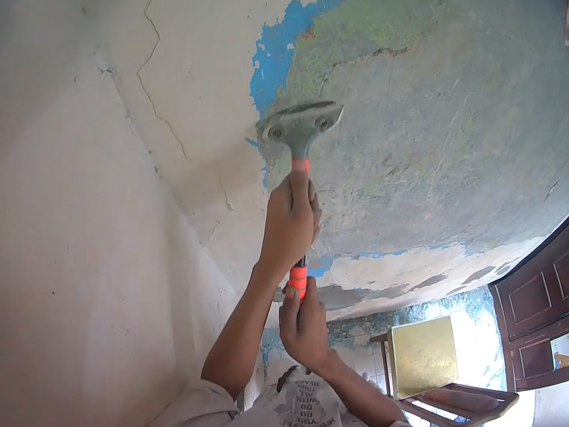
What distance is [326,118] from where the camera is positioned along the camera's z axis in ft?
0.911

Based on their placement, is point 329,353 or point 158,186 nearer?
point 329,353

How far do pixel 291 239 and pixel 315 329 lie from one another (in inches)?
5.40

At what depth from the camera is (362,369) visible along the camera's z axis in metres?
1.260

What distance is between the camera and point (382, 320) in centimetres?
143.7

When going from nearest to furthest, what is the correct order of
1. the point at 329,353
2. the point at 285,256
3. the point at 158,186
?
the point at 285,256, the point at 329,353, the point at 158,186

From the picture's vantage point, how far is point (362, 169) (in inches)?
15.65

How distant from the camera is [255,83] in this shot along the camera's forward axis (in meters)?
0.266

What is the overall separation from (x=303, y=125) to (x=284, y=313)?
246 mm

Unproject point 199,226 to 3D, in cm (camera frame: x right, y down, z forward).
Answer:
(-18.0, 2.7, 50.2)

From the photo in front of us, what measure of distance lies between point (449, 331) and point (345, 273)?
0.865m

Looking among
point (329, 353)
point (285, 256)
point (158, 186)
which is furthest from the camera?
point (158, 186)

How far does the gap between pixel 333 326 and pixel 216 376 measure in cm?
129.0

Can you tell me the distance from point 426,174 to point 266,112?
12.60 inches

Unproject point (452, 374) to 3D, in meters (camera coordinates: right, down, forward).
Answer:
(0.908, 0.821, 0.857)

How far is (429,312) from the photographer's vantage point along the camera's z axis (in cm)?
146.5

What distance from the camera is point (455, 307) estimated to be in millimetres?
1461

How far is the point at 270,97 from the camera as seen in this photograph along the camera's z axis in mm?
284

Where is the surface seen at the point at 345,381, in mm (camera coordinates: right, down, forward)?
(97, 252, 303)

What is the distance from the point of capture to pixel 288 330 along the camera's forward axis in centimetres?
30.1

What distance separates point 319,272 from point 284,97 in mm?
573
